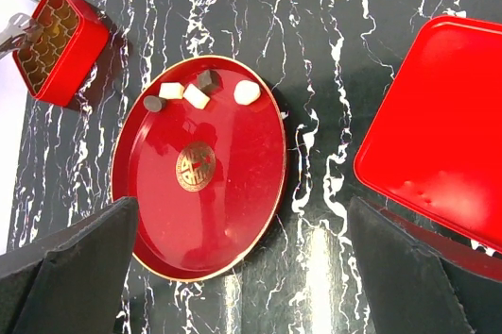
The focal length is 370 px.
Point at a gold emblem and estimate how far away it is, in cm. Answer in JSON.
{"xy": [195, 170], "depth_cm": 51.0}
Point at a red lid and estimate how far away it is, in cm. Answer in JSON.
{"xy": [453, 148], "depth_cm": 34.5}
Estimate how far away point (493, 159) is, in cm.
32.6
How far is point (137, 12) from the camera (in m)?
0.656
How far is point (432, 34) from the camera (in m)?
0.371
